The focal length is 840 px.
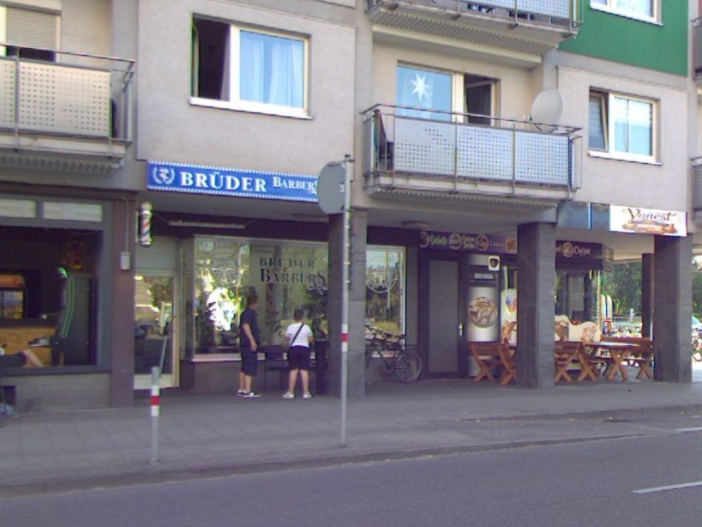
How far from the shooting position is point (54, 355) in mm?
16088

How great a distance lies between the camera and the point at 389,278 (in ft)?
60.1

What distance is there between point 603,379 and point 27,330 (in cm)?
1042

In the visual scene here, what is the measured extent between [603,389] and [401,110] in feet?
19.1

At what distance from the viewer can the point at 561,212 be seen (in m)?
15.9

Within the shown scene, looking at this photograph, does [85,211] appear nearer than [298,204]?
Yes

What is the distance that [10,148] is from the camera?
40.6 feet

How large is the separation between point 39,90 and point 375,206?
568cm

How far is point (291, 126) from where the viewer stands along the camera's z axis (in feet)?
46.2

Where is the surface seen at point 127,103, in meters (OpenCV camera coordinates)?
(-3.13, -2.22, 13.31)

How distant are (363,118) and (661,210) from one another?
22.1ft

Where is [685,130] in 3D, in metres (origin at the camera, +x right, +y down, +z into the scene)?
(7.08, -2.77, 17.12)

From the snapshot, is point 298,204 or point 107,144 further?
point 298,204

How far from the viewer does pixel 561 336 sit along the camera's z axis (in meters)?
17.8

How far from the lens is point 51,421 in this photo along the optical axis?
11.3 metres

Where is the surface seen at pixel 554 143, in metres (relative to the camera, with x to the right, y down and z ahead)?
(3.59, -2.06, 14.69)

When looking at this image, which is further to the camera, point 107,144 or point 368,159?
point 368,159

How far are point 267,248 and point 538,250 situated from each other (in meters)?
6.33

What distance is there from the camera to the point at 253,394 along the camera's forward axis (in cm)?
1395

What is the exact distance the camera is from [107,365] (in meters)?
13.2

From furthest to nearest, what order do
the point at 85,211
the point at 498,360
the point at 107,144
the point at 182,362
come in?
the point at 498,360 → the point at 182,362 → the point at 85,211 → the point at 107,144

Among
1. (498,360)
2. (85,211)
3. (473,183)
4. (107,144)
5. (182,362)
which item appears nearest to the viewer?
(107,144)

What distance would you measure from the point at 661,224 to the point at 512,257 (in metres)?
3.30
